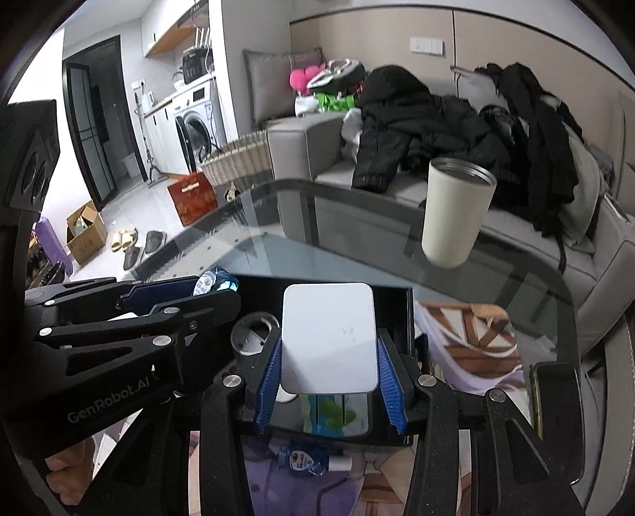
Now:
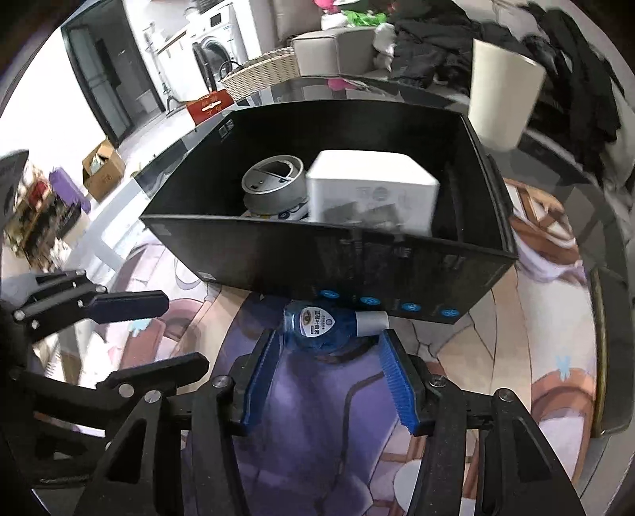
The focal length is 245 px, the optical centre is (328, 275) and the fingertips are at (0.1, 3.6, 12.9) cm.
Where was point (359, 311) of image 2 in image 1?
[331, 455]
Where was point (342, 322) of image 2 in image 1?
[318, 462]
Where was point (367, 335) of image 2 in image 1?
[336, 470]
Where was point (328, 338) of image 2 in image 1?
[308, 470]
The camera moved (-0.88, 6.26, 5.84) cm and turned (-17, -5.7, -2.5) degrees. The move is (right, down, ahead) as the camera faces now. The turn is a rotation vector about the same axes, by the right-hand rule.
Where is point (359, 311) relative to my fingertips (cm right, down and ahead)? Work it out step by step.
Match in image 1: (331, 455)
Lens distortion: too large to triangulate
Estimated depth ≈ 13.0 cm
Right of the camera = (x - centre x) · depth / focal length = (359 - 328) · 13.0 / 245 = 1.6 cm
Down from the camera = (y - centre y) · depth / focal length = (311 - 275) · 13.0 / 245 = 1.9 cm
From the fingertips = (right, down, depth) - fingertips = (1.6, 1.9, 13.0) - (0.1, 3.6, 12.9) = (1.5, -1.7, 0.1) cm
Between the fingers? maybe
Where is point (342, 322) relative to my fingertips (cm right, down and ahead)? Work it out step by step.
Match in image 1: (318, 462)
Lens distortion: too large to triangulate
Estimated depth ≈ 12.2 cm
Right of the camera = (x - centre x) · depth / focal length = (342 - 328) · 12.2 / 245 = 0.7 cm
Down from the camera = (y - centre y) · depth / focal length = (322 - 275) · 12.2 / 245 = 2.3 cm
From the fingertips = (right, down, depth) - fingertips = (0.7, 2.3, 12.2) - (0.1, 3.6, 12.9) = (0.6, -1.3, -0.7) cm
Between the fingers? maybe
